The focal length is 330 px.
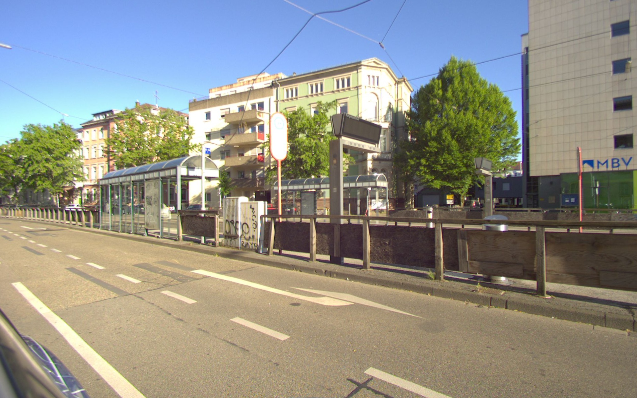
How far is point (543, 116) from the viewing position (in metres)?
33.1

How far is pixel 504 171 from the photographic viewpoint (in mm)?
33656

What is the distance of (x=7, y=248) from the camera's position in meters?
11.4

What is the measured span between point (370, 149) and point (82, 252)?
29.6 feet

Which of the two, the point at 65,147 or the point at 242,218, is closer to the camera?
the point at 242,218

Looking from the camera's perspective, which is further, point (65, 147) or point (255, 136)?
point (65, 147)

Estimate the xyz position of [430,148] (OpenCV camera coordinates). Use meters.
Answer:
(10.16, -4.15, 28.86)

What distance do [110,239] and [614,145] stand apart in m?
39.2

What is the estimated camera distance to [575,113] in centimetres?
3137

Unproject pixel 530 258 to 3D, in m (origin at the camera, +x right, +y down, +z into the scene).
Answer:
(3.09, 0.84, 4.72)

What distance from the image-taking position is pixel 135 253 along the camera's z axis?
31.6 feet

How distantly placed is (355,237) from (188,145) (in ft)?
149

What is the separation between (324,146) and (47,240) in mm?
21733

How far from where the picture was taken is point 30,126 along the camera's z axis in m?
52.3

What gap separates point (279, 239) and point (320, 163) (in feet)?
75.2

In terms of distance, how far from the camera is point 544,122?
33.1 meters

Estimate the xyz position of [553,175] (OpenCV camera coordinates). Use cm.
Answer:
(2373, -214, 3275)

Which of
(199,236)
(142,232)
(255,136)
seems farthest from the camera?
(255,136)

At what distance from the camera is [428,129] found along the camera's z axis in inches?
1182

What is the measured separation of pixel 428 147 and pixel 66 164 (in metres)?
55.5

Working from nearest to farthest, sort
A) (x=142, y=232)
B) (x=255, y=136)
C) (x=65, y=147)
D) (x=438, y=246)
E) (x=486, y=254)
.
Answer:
(x=486, y=254) → (x=438, y=246) → (x=142, y=232) → (x=255, y=136) → (x=65, y=147)

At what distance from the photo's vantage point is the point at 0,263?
27.8ft

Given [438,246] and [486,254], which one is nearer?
[486,254]
